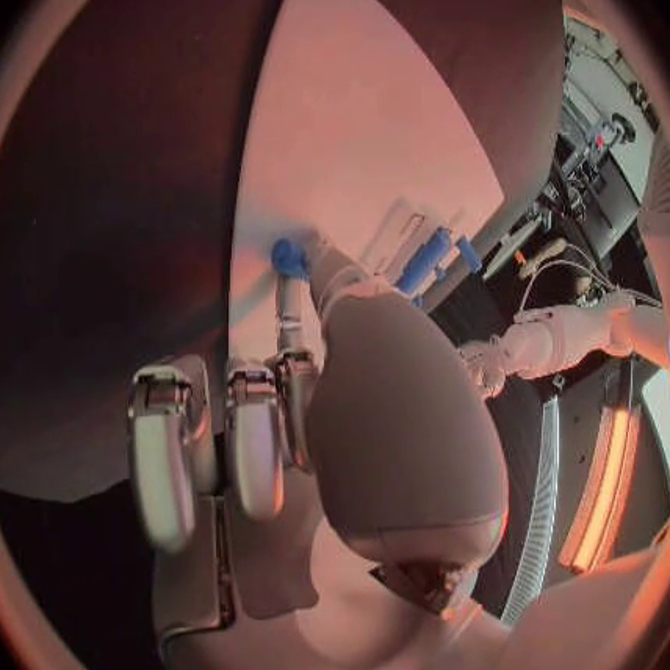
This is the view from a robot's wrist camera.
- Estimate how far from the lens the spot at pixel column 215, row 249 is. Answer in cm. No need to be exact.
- 9 cm.
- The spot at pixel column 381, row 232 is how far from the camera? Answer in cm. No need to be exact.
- 16 cm.
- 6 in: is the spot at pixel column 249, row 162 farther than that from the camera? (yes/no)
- No.
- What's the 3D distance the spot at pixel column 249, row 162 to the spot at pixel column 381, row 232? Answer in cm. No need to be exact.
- 11 cm.
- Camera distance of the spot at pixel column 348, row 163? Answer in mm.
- 95 mm.
